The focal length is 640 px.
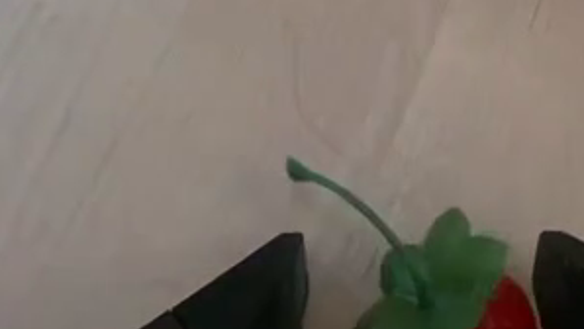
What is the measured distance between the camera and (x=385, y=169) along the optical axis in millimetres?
113

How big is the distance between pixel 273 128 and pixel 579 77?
60 mm

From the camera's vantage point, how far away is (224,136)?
0.114m

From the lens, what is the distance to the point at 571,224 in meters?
0.110

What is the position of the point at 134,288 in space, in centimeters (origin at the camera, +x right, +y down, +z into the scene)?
(-2.5, 2.0, 10.6)

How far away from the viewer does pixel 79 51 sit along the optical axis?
0.119 meters

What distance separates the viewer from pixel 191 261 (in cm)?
10.7

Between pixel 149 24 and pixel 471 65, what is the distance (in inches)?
2.42

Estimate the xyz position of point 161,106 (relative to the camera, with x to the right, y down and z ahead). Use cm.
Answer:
(-2.3, -1.0, 11.6)

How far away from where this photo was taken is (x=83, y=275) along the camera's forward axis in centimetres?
10.6

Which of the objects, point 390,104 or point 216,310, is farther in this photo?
point 390,104

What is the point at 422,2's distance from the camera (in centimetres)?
12.4

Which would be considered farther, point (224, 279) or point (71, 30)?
point (71, 30)

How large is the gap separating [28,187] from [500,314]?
3.16 inches

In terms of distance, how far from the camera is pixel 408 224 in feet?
0.359

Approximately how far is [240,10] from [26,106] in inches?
1.65

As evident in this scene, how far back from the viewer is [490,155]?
4.47 inches

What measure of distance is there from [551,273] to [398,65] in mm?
51

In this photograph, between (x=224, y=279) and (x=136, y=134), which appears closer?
(x=224, y=279)

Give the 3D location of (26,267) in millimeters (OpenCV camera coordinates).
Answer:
(-43, 17, 106)

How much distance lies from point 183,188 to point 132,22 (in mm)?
34
